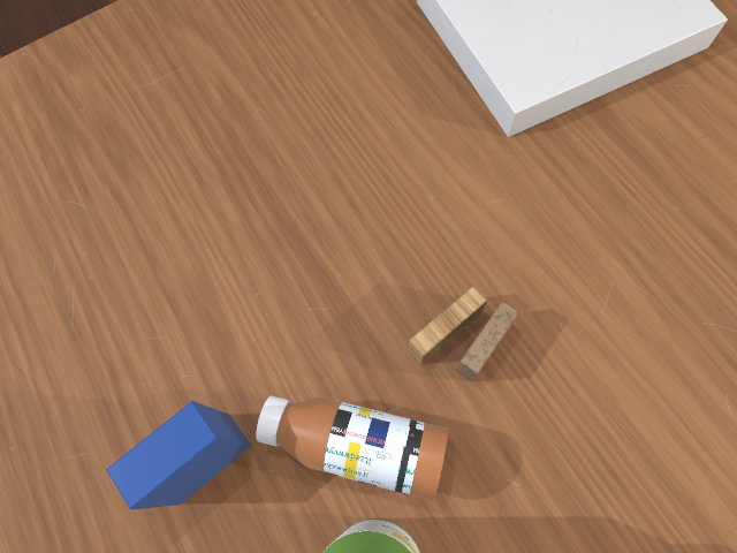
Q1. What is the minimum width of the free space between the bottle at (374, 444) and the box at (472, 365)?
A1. approx. 0.039 meters

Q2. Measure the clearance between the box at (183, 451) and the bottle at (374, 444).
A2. approx. 0.010 meters

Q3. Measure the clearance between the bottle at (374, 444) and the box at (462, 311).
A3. approx. 0.041 meters

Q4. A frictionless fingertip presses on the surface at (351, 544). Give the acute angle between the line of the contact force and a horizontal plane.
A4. approx. 27 degrees

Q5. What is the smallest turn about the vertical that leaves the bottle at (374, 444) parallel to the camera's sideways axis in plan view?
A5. approx. 14 degrees

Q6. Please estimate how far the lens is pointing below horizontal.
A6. approx. 69 degrees

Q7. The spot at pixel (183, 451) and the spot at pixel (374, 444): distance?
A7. approx. 0.109 meters

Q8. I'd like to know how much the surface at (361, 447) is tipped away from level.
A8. approx. 8 degrees

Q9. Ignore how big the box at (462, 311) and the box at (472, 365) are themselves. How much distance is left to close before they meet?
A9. approx. 0.009 meters

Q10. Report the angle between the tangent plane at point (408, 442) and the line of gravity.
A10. approx. 73 degrees

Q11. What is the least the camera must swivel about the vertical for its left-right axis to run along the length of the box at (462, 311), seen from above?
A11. approx. 40 degrees

